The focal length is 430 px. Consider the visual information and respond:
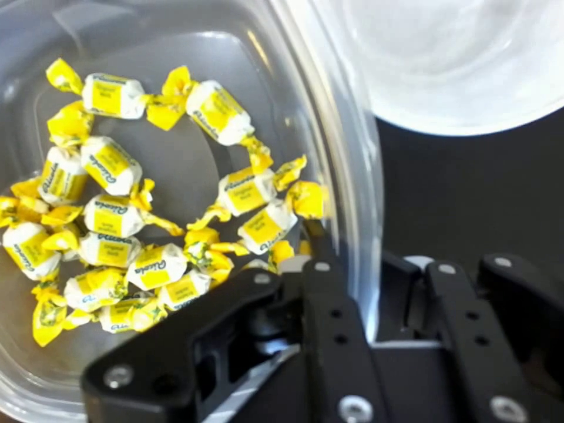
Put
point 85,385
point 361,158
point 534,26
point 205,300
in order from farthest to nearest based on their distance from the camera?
point 534,26
point 361,158
point 205,300
point 85,385

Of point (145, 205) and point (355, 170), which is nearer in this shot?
point (355, 170)

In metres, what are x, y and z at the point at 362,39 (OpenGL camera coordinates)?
(0.048, 0.103, -0.262)

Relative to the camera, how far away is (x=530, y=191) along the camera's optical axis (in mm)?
277

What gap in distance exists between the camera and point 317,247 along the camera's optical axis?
147mm

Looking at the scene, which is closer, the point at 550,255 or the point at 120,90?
the point at 120,90

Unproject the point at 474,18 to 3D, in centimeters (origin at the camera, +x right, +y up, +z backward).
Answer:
(11.1, 11.1, -25.8)

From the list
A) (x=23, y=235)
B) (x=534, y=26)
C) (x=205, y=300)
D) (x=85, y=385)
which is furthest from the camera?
(x=534, y=26)

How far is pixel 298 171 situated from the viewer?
183mm

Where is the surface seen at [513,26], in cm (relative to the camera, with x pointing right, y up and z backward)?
(13.1, 10.5, -25.7)

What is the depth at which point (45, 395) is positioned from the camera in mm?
189

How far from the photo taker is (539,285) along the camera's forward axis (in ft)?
0.39

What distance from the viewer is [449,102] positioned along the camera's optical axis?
0.24 m

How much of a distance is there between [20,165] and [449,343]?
20.4 centimetres

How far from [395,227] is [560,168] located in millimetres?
102

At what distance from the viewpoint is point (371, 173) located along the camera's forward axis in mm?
144

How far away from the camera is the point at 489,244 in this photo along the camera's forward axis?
0.931ft

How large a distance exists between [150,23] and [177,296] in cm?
12.1

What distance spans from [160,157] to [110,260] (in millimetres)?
54

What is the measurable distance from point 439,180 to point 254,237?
14.9 centimetres

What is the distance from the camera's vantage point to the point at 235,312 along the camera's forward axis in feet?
0.35
